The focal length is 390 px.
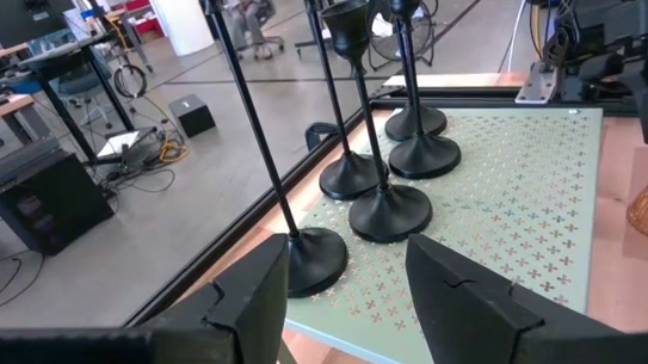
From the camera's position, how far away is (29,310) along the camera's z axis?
79.44 inches

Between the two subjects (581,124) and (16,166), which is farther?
(16,166)

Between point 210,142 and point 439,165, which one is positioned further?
point 210,142

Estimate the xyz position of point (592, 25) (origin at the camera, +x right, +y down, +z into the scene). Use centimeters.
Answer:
(36.6, -21.3, 53.2)

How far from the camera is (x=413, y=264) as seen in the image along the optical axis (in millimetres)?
101

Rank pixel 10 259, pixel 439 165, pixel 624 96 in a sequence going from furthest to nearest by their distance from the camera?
pixel 10 259 → pixel 624 96 → pixel 439 165

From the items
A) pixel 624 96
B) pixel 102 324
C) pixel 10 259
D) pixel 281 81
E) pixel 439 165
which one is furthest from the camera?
pixel 281 81

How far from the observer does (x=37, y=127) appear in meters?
2.854

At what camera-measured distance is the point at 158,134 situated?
131.85 inches

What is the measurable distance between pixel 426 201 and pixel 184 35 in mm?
5554

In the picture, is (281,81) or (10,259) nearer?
(10,259)

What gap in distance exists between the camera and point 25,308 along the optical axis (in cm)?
204.2

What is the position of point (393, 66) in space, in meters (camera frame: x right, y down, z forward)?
(0.622, -1.042, 3.495)

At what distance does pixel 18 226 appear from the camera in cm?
227.5

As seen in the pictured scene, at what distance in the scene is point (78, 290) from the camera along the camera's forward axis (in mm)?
2061

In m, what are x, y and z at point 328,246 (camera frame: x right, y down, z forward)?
(0.003, 0.049, 0.292)

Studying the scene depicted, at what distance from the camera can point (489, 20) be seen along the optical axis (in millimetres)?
3817

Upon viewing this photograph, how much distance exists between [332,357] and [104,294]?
79.33 inches

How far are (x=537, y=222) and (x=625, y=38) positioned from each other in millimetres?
249

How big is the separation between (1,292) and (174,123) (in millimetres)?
1929

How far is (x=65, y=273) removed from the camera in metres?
2.214

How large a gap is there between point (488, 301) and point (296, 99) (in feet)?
11.498

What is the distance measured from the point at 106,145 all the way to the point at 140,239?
4.034ft
